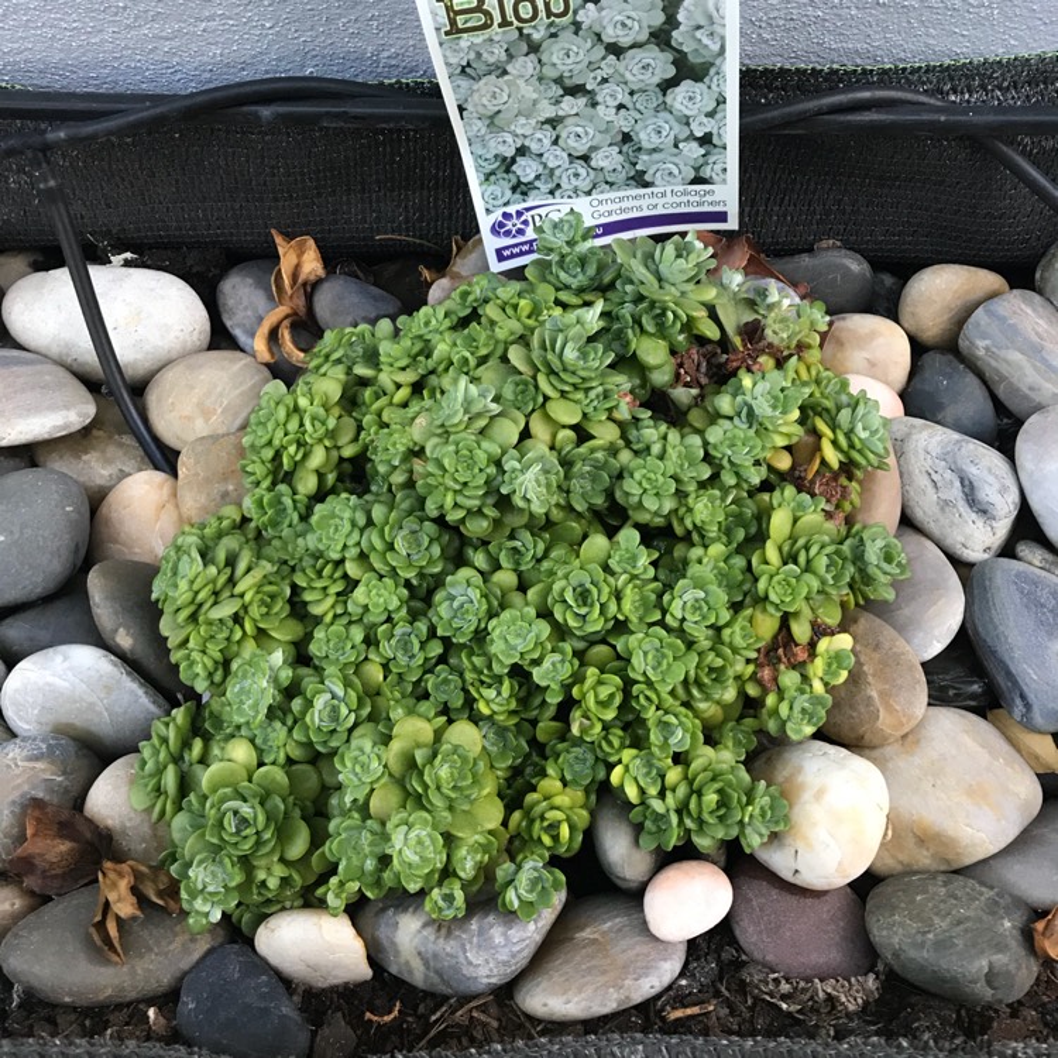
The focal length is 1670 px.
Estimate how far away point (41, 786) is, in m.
0.562
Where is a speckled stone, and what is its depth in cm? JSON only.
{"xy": [452, 943], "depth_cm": 51.3}
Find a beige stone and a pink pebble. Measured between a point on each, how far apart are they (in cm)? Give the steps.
Beige stone: at (951, 793), depth ≈ 55.4 cm
Pink pebble: at (686, 900), depth ≈ 51.8 cm
Difference across the image ≈ 9.6 cm
Depth difference = 55.4 − 51.8 = 3.6 cm
Distance = √(difference across the image² + depth difference²) = √(9.6² + 3.6²) = 10.3 cm
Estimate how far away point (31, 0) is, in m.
0.638
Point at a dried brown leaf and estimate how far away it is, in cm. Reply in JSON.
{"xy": [58, 849], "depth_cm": 54.0}
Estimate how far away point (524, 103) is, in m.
0.591
